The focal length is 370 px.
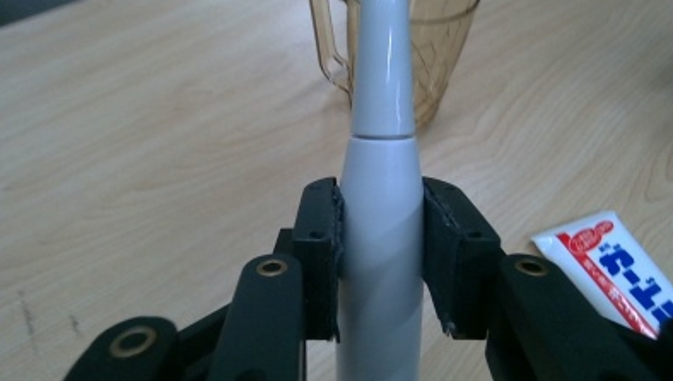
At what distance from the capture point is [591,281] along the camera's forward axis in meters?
0.20

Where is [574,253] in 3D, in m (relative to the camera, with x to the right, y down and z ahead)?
(0.140, 0.037, 0.216)

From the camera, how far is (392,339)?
97mm

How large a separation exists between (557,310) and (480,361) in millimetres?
168

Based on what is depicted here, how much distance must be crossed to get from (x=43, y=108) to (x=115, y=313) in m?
0.19

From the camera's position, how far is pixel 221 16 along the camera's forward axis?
1.153ft

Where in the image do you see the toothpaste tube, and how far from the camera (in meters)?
[619, 269], 0.207 meters

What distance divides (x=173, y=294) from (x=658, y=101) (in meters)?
0.40

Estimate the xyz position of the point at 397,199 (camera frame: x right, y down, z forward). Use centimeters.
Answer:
(1.5, 0.2, 9.1)

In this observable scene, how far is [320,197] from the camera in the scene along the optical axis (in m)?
0.09

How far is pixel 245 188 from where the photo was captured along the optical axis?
0.844ft

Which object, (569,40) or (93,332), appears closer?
(93,332)

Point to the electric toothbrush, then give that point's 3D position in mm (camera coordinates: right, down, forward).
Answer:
[380, 240], at (11, 12, 91)

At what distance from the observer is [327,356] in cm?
20.4

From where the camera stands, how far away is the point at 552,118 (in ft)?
0.95

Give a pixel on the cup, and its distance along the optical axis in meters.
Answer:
[439, 52], 0.214 meters

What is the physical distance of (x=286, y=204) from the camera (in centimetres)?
25.1

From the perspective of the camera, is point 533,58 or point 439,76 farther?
point 533,58

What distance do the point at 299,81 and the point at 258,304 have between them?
0.891 ft

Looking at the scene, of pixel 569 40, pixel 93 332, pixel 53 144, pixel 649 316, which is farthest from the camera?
pixel 569 40
